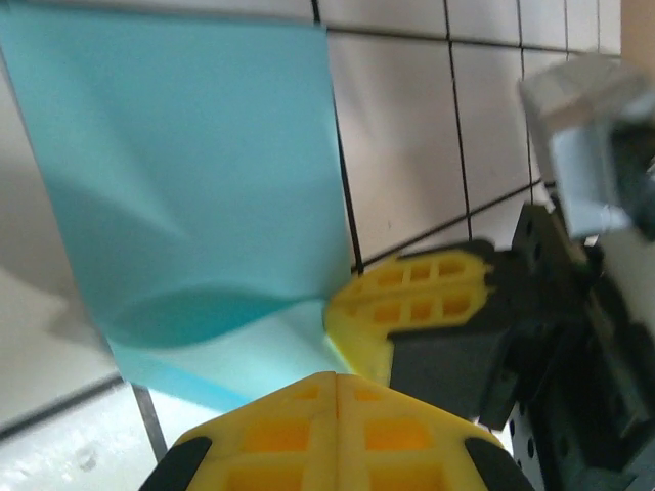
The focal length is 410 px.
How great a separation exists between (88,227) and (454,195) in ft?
0.62

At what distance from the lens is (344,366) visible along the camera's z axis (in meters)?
0.16

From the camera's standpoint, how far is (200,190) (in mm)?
130

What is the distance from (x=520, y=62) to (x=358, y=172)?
0.19m

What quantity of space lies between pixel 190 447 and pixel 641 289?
121 mm

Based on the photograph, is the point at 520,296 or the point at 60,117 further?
the point at 520,296

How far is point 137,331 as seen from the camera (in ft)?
0.39

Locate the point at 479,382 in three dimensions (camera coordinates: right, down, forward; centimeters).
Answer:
(5.1, 4.4, 13.3)

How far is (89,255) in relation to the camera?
0.11 m

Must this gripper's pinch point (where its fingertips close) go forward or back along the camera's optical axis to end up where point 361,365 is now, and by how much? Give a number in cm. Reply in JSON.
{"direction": "forward", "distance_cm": 5.5}

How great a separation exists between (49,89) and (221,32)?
56 millimetres

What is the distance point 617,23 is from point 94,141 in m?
0.58

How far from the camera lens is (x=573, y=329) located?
0.389 ft

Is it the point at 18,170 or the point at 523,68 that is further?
the point at 523,68

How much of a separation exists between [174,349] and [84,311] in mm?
28

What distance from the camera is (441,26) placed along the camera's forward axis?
218 mm

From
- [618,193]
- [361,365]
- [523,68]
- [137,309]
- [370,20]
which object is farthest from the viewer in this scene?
[523,68]

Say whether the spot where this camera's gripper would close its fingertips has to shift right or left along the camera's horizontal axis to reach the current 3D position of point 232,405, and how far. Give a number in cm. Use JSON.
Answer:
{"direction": "left", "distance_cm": 3.3}

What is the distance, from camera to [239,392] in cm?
13.8

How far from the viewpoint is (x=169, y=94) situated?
0.398ft

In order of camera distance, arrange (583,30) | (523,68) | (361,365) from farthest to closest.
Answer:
(583,30) → (523,68) → (361,365)

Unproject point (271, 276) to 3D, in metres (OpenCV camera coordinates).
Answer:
(-0.020, 0.011, 0.150)

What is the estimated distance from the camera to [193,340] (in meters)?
0.13

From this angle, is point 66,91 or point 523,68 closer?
point 66,91

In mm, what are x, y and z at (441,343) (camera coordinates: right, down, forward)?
(36, 30, 127)

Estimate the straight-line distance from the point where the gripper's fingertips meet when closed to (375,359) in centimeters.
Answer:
4.8

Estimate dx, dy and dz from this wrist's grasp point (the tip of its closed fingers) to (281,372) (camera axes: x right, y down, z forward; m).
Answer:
(-0.018, 0.012, 0.056)
